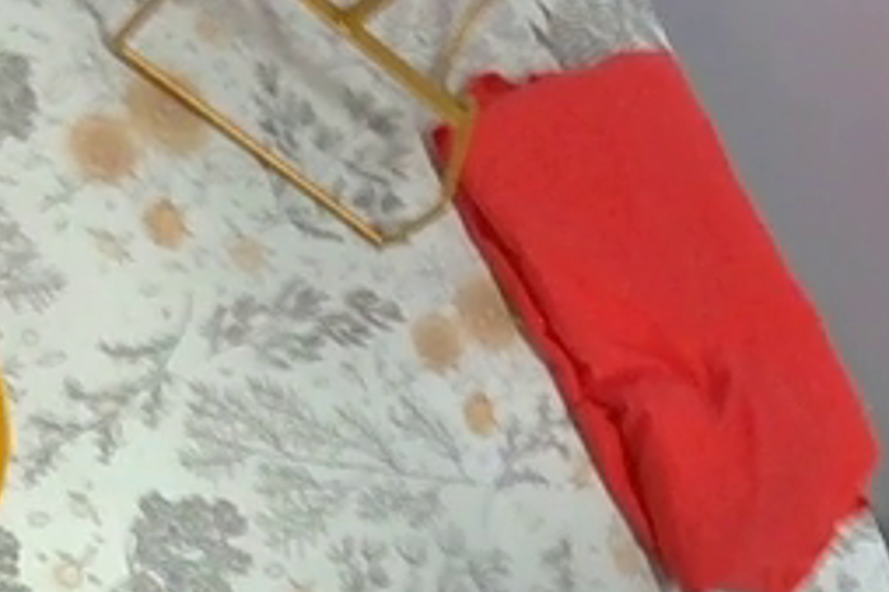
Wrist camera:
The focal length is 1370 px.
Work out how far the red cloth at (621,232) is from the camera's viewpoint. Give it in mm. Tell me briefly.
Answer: Looking through the camera, the red cloth at (621,232) is about 704 mm away.
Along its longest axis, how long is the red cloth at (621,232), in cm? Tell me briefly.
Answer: A ruler laid along the red cloth at (621,232) would read about 30.3 cm.
